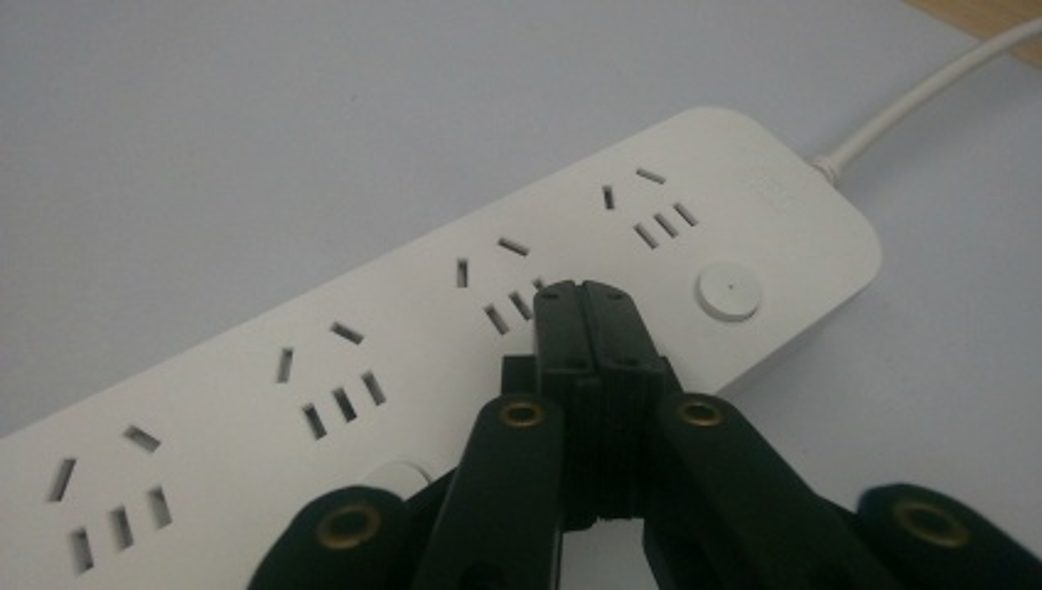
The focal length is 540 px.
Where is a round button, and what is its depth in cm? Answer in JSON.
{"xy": [728, 291], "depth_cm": 11.9}
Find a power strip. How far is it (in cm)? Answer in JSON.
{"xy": [328, 399], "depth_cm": 10.6}
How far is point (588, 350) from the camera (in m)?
0.080
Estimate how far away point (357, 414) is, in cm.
10.5
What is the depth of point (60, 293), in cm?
15.0
